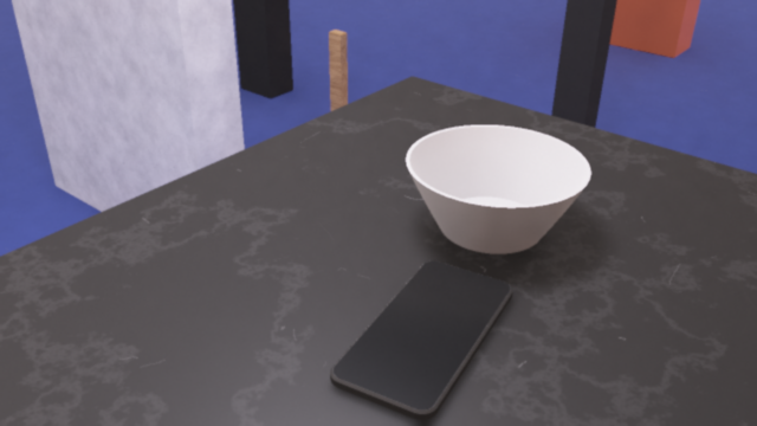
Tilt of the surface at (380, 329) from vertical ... 90°
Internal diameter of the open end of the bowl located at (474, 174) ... 14.7 cm
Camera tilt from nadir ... 60°
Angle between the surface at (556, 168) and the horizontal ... 64°
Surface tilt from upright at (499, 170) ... 28°
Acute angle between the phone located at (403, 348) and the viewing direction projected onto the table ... 28°
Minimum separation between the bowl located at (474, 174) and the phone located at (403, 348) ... 3.1 cm
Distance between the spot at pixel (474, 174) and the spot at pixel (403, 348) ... 23.7 cm
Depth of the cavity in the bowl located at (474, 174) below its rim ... 5.8 cm
